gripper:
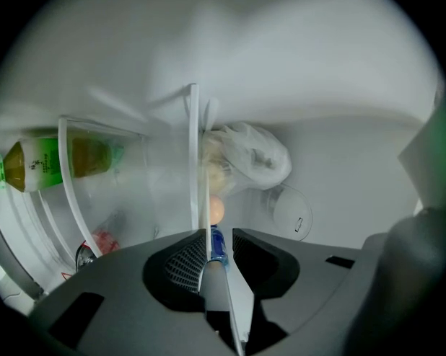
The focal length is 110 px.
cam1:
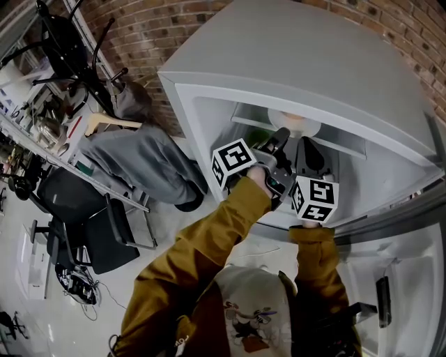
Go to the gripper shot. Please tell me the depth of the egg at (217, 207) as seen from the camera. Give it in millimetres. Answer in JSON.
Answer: {"estimate_mm": 195}
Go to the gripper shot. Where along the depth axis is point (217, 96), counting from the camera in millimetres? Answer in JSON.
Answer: {"estimate_mm": 109}
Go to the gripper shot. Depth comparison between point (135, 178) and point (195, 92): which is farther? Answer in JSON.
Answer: {"estimate": "point (135, 178)"}
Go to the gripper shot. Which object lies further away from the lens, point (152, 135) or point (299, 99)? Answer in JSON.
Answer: {"estimate": "point (152, 135)"}
